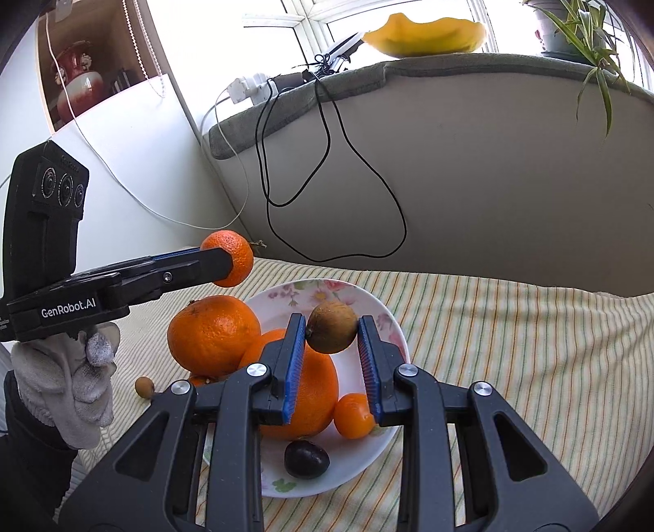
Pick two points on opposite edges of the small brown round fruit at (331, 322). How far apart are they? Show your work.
Physical size ~ 2.6 cm
Edge pixels: (331, 301), (331, 354)
Size in the image = 354 - 301 = 53 px
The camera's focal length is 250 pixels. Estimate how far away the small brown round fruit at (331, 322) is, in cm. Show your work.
Distance = focal length * physical size / size in the image = 250 * 2.6 / 53 = 12.3 cm
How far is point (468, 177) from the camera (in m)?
0.305
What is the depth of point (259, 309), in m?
0.223
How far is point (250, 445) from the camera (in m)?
0.049
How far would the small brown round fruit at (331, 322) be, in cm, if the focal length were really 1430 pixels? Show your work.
Distance = focal length * physical size / size in the image = 1430 * 2.6 / 53 = 70.2 cm
